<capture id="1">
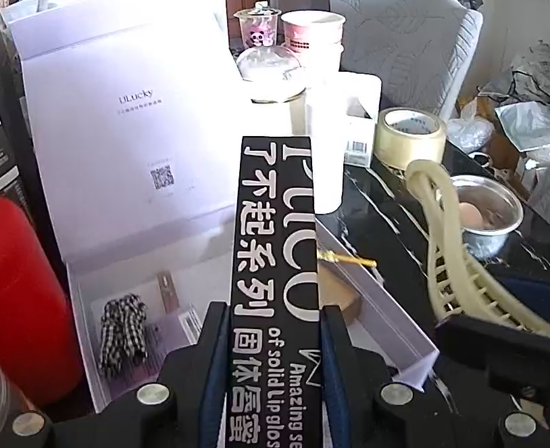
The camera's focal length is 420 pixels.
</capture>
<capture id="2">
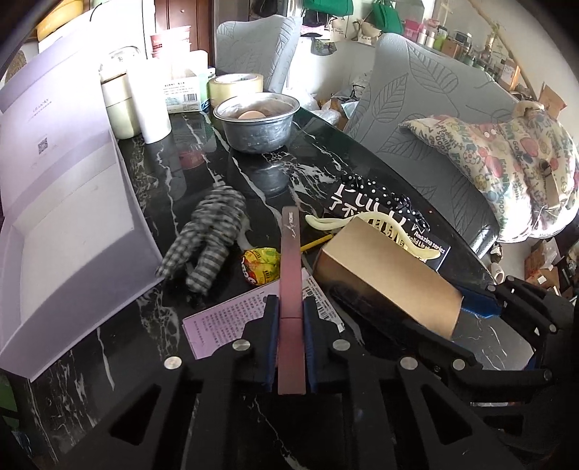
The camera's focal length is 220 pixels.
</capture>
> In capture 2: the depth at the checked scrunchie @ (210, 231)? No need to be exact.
6 inches
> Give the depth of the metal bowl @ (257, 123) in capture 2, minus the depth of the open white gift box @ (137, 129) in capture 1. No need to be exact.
-7 inches
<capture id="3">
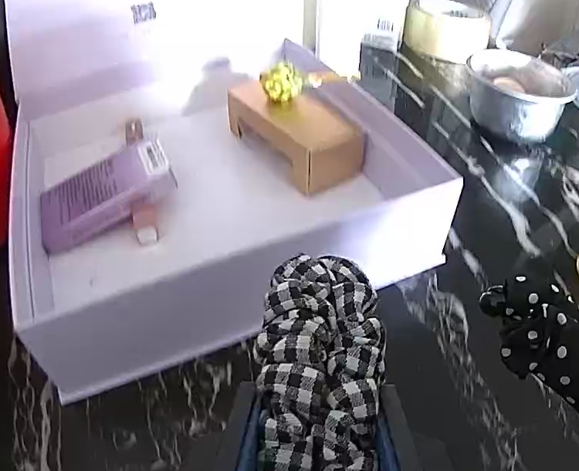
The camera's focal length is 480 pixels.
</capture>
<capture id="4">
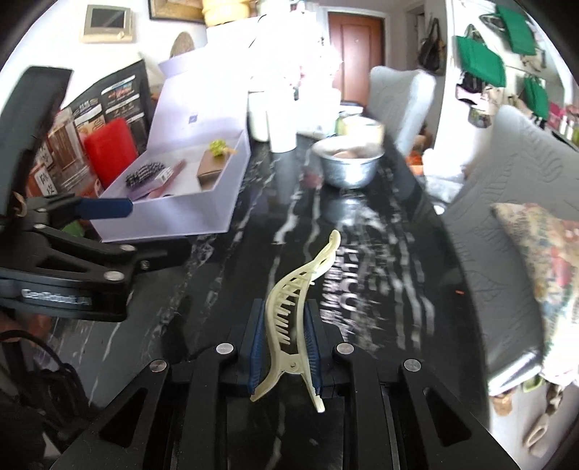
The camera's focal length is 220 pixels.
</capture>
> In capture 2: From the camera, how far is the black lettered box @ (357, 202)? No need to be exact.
7 inches
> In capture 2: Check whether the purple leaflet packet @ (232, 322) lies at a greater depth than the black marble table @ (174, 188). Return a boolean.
False
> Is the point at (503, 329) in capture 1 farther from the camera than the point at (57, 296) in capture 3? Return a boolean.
False
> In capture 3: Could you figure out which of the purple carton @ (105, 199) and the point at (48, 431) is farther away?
The purple carton @ (105, 199)
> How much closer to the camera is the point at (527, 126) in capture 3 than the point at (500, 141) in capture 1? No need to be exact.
53 inches
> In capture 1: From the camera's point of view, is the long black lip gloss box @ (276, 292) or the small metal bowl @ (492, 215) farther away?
The small metal bowl
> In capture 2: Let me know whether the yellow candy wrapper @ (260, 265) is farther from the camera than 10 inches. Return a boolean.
False
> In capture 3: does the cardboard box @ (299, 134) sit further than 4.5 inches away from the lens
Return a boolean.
True
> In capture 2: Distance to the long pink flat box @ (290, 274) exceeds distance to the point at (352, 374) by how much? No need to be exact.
3 inches
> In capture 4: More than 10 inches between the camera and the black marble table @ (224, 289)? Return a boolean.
False
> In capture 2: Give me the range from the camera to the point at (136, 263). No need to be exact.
5 inches
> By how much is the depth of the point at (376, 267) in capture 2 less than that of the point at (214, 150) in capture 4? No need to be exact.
7 inches
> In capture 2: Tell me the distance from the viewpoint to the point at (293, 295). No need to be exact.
5 inches
